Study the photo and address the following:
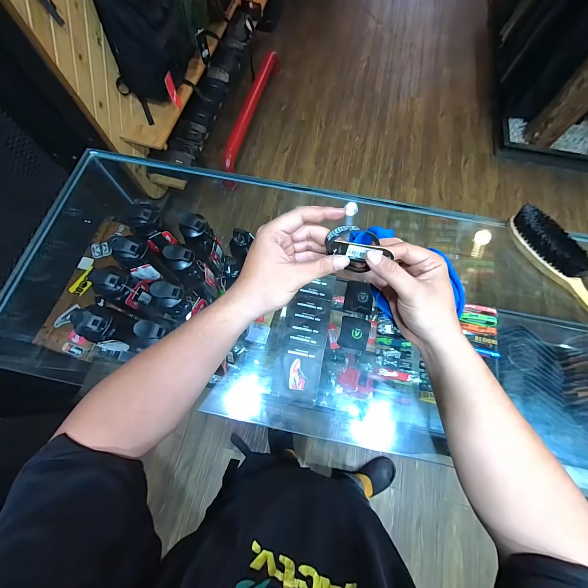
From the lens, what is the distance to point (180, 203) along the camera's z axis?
73.68 inches

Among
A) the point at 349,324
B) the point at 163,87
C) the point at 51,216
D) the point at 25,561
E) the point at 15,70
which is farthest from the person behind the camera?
the point at 163,87

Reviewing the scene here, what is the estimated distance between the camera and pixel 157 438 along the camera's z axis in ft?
1.087

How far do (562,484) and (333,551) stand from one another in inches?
10.01

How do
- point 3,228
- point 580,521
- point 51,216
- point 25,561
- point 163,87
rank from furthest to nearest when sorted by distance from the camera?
point 163,87
point 3,228
point 51,216
point 580,521
point 25,561

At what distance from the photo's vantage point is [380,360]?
66.0 cm

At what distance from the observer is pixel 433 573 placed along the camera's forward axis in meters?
1.314

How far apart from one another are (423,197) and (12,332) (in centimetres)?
241.7

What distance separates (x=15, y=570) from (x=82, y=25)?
5.313 feet

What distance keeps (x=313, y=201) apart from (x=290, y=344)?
1556 mm

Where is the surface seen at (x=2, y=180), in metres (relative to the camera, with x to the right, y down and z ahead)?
(-1.075, -0.418, 1.016)

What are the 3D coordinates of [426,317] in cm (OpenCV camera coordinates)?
(15.0, 2.6, 31.1)

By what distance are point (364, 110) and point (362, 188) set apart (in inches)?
33.81

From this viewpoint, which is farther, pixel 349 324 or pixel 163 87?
pixel 163 87

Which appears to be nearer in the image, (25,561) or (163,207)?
(25,561)

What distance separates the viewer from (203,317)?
1.068 ft

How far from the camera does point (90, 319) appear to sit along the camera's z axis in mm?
491

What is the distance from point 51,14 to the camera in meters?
0.929

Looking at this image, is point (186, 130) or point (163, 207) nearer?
point (186, 130)

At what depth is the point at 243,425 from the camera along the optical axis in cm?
151.9

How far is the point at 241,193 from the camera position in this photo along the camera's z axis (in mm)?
1969

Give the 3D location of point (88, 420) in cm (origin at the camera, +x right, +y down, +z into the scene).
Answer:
(-22.7, 14.0, 30.5)

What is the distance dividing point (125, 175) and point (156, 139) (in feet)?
0.974
